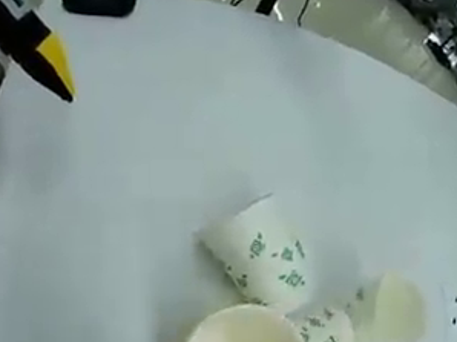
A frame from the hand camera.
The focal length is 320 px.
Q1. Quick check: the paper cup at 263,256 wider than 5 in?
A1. no

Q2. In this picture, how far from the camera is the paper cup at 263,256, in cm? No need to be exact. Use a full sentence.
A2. In this image, the depth of the paper cup at 263,256 is roughly 21 cm.

